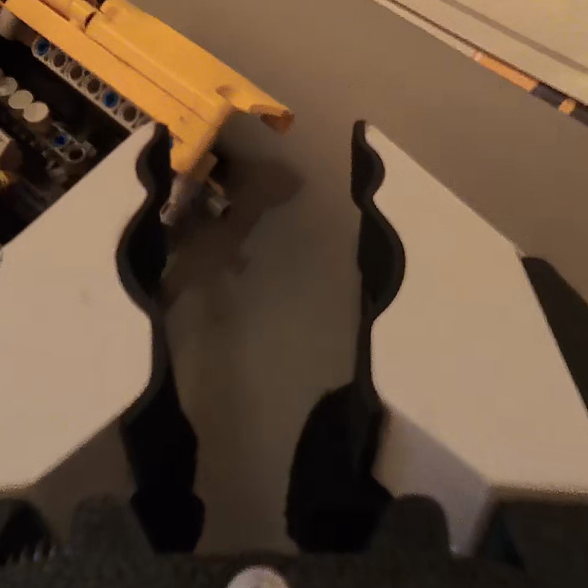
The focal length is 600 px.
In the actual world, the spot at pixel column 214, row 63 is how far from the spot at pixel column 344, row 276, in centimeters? 7.8 centimeters
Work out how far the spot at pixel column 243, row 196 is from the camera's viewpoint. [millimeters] Somewhere near 203 millimeters.
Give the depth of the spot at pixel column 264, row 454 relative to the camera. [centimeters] Somewhere near 20.6 centimeters.
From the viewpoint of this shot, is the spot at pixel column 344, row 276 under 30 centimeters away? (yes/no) yes
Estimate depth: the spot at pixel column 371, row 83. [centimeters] Looks like 18.7 centimeters.
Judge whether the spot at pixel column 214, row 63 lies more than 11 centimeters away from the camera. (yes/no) yes
